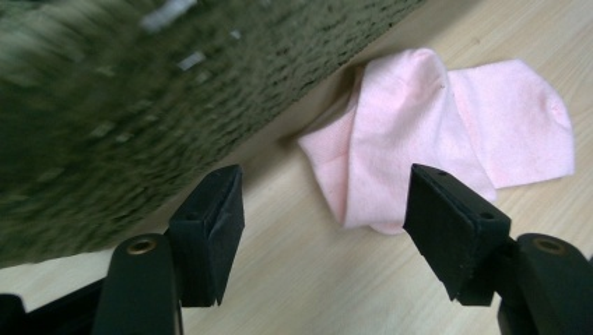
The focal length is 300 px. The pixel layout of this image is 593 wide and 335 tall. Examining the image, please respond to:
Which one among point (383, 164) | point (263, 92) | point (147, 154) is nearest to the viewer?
point (147, 154)

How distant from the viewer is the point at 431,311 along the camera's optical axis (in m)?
0.168

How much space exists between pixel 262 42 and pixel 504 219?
3.12 inches

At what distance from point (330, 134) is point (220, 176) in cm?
8.4

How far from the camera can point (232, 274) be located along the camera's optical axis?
15.6cm

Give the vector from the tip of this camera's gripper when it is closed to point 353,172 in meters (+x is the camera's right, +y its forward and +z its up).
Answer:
(0.018, 0.037, 0.005)

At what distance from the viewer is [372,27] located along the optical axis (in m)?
0.161

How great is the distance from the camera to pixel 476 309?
173 mm

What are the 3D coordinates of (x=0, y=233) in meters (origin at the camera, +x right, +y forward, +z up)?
(-0.079, 0.080, -0.018)

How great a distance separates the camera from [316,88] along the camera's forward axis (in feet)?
0.590

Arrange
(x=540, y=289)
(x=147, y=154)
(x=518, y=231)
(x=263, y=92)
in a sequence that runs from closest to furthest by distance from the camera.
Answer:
1. (x=540, y=289)
2. (x=147, y=154)
3. (x=263, y=92)
4. (x=518, y=231)

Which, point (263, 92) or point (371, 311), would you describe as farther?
point (371, 311)

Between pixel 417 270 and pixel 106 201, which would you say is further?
pixel 417 270

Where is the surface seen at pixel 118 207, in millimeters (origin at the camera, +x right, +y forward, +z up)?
(-71, 120, -16)

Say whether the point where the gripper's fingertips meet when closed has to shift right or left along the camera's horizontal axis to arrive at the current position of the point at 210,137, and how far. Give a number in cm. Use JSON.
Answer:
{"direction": "left", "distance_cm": 4.6}

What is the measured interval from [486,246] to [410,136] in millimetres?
94

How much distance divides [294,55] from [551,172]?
18.3cm

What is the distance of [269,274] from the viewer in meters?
0.158

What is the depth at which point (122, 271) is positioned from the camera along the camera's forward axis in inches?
2.30

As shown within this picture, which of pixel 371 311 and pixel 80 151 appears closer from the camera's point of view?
pixel 80 151

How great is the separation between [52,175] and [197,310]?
0.103m

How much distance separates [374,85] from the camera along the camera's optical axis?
166 mm

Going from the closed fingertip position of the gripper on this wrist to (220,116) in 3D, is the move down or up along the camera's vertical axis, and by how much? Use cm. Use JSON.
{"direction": "up", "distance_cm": 2.7}

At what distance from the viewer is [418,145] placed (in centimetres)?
15.4

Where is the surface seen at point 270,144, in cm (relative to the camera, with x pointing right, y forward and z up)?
(-1.5, 17.0, 1.3)

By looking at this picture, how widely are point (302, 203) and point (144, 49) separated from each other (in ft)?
0.393

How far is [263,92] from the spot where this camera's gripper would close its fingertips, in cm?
4.8
